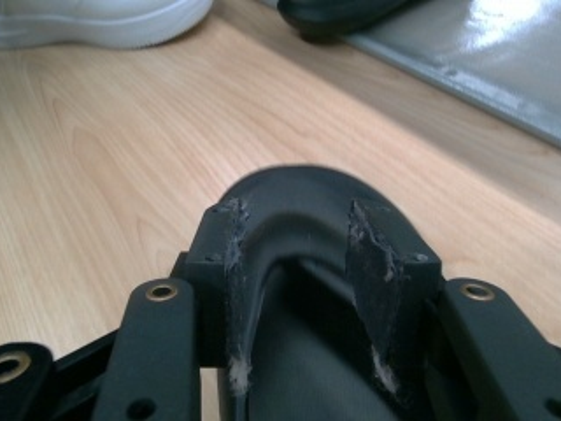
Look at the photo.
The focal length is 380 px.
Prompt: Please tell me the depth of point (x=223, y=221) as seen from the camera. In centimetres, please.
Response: 9.1 cm

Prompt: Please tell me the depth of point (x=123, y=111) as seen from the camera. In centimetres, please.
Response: 31.9 cm

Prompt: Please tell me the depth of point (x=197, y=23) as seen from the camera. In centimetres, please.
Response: 39.6 cm

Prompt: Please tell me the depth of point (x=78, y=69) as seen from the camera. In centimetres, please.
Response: 37.1 cm

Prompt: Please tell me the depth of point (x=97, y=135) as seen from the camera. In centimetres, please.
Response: 30.3 cm

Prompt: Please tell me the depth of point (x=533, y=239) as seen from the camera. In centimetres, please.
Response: 20.7 cm

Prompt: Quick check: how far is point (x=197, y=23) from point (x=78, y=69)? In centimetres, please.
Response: 13.0 cm

